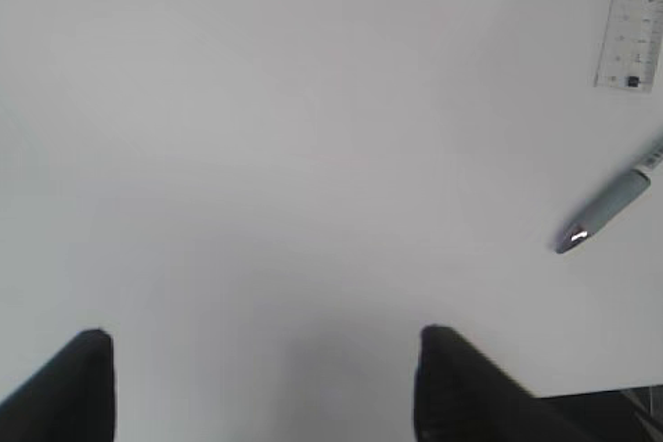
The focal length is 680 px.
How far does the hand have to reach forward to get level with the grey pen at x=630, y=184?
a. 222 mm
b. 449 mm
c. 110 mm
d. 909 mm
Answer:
a
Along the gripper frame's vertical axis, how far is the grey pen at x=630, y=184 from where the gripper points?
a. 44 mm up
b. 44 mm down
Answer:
b
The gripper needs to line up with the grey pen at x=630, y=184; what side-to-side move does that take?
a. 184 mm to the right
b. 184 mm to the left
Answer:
a
